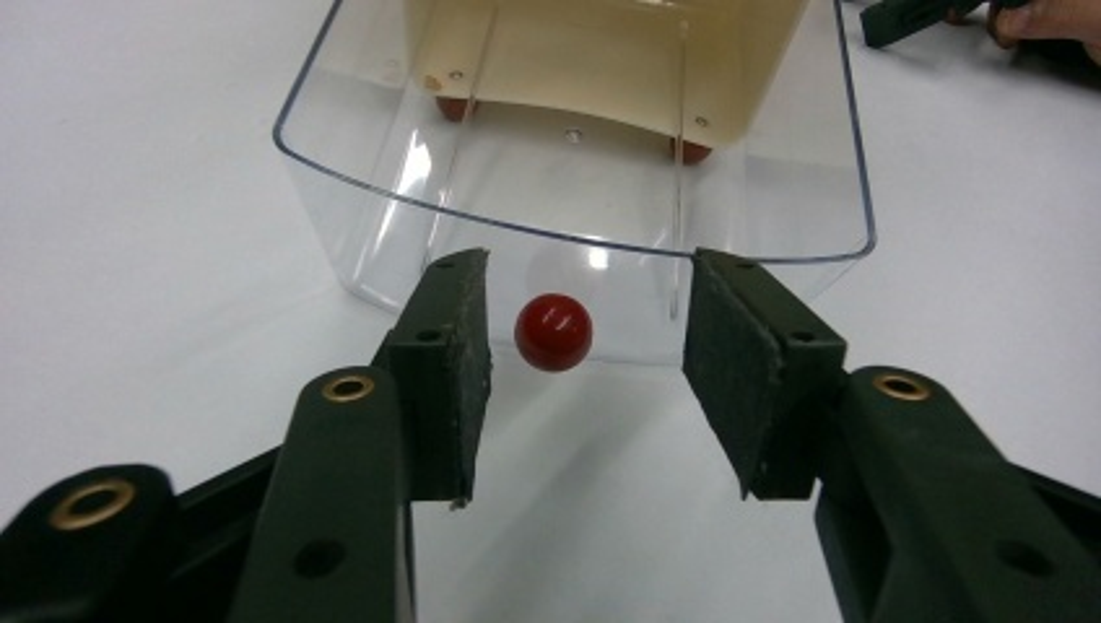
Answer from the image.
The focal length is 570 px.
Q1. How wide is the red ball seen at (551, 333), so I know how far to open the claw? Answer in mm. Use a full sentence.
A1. Side to side, the width of the red ball seen at (551, 333) is about 16 millimetres.

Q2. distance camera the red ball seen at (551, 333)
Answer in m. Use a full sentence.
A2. The camera is separated from the red ball seen at (551, 333) by 0.120 metres.

